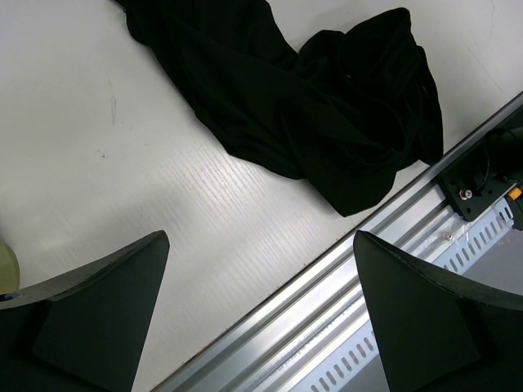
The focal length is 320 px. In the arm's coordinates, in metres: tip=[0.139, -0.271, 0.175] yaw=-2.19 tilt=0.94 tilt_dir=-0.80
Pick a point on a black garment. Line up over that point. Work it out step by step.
Black garment: pixel (300, 122)
Spot straight below the gripper: (221, 224)
Error right in the picture ≈ 0.063 m
Error up in the picture ≈ 0.090 m
Picture right, in the arm's axes = (cos(yaw), sin(yaw)) = (cos(-2.19), sin(-2.19)) = (-0.580, -0.814)
Picture up, in the arm's axes = (-sin(yaw), cos(yaw)) = (0.814, -0.580)
Move = error right × picture right + error up × picture up = 0.063 × (-0.580, -0.814) + 0.090 × (0.814, -0.580) = (0.037, -0.103) m
New position = tip + move = (0.139, -0.271) + (0.037, -0.103) = (0.176, -0.374) m
Length of the move = √(0.037² + (-0.103)²) = 0.109 m
Lined up before the move (within 0.02 m)? 0.109 ≥ 0.02, so no
